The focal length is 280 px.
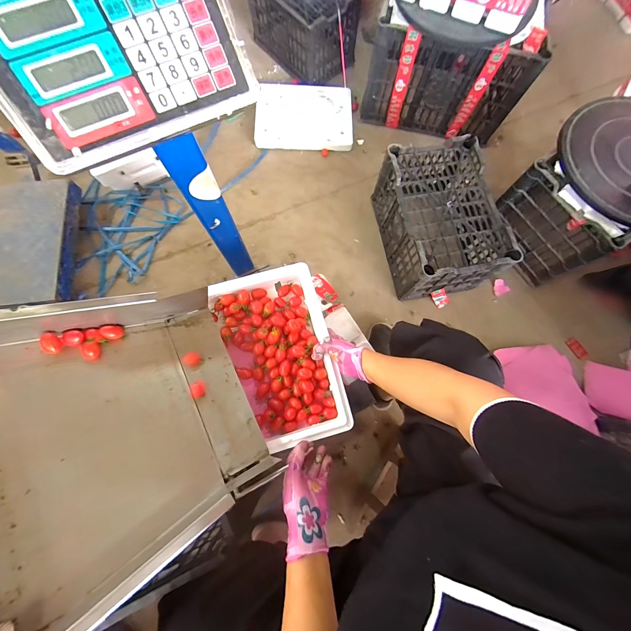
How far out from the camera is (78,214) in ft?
2.858

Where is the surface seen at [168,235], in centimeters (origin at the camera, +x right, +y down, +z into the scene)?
(-48.3, -26.3, 91.8)

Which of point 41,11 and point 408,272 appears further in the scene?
point 408,272

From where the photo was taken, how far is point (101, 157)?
299 millimetres

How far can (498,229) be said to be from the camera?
73.2 cm

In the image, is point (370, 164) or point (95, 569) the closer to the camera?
point (95, 569)

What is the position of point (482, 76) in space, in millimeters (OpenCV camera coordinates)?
(478, -685, 799)

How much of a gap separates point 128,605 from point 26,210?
102.1 centimetres

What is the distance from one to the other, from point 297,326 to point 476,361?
32.0 cm

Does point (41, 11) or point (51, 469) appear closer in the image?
point (41, 11)

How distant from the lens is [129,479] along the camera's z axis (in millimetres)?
408

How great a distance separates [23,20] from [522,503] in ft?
1.936

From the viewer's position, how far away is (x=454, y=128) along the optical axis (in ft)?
3.127

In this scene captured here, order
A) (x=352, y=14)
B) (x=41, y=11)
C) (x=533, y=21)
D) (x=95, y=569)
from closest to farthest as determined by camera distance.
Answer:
(x=41, y=11) < (x=95, y=569) < (x=533, y=21) < (x=352, y=14)

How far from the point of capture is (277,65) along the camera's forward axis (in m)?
1.072

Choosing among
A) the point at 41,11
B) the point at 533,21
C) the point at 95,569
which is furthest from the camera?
the point at 533,21

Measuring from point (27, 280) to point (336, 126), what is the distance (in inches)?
42.84

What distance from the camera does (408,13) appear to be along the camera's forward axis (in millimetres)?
746

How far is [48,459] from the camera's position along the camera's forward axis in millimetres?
384

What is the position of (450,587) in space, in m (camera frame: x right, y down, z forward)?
(0.107, 0.215, 0.220)

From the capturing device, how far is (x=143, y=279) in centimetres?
89.4

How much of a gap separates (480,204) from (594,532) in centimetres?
77.5

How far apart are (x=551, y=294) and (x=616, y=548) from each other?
929 mm
